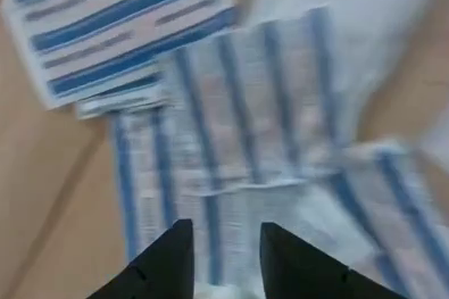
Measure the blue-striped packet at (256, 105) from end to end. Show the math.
True span ≈ 6.1 cm
Edges: (175, 120), (333, 91)
Span in pixels = √((333 − 175)² + (120 − 91)²) = 161 px
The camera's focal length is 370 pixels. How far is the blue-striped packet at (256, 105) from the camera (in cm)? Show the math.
Distance from the camera = focal length × true span ÷ span in pixels = 370 × 6.1 ÷ 161 = 14.0 cm
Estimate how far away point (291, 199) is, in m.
0.146
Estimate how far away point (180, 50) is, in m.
0.142
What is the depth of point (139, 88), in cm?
14.9
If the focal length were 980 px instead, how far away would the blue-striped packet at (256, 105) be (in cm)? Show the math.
Distance from the camera = focal length × true span ÷ span in pixels = 980 × 6.1 ÷ 161 = 37.1 cm
